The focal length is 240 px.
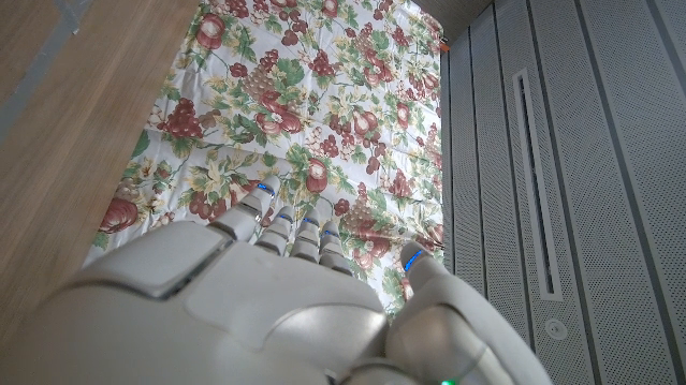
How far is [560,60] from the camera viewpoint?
47.98 inches

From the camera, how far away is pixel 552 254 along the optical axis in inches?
41.43

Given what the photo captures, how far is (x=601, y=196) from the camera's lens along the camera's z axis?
96.2 centimetres

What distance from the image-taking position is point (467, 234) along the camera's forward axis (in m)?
1.393

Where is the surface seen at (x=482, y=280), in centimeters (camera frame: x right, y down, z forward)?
(75.3, 43.9, 126.2)

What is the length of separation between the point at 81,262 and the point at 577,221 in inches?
61.45

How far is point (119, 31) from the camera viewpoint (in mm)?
335

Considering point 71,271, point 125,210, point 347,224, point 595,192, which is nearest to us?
point 71,271

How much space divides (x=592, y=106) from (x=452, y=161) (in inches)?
26.81

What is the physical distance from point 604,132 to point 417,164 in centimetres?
88.6

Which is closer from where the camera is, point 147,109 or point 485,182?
point 147,109

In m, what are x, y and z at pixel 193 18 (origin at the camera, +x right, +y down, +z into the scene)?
(-0.354, -0.382, 0.584)

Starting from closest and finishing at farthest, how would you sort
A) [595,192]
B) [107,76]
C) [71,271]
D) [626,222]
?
[107,76], [71,271], [626,222], [595,192]

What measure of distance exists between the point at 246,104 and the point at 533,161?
135.2 centimetres

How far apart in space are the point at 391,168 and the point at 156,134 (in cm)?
59.9

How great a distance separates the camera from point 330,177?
0.628m

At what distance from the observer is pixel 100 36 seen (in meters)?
0.303

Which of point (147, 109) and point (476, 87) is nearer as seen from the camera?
point (147, 109)

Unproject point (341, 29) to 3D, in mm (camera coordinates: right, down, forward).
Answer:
(-3, -493, 798)

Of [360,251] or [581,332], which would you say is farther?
[581,332]

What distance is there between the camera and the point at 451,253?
1.450m

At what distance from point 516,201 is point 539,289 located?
0.399 metres

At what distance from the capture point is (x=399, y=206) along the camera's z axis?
0.748 metres
